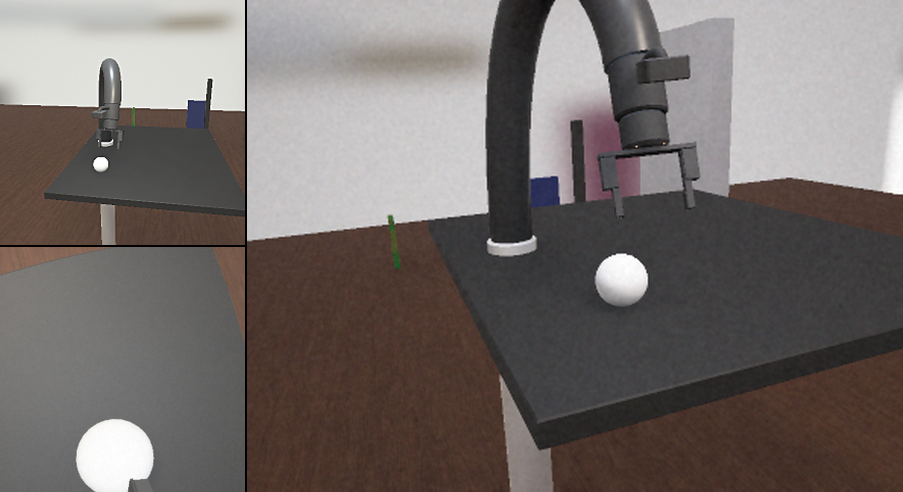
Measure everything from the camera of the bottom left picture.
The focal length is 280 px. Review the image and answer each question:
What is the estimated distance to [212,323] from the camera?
29.4 centimetres

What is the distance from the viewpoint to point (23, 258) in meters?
1.001

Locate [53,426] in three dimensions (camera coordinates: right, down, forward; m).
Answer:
(-0.065, 0.054, 0.259)

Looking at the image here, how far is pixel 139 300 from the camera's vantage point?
28.1 centimetres

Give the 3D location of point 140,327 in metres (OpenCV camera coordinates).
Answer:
(0.019, -0.042, 0.279)

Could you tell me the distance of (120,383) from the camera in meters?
0.272

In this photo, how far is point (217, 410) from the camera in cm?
29.0

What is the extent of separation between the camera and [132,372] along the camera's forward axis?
0.903ft

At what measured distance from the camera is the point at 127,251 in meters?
0.283

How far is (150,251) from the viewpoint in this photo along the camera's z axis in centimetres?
28.7

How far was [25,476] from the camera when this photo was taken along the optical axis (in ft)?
0.822
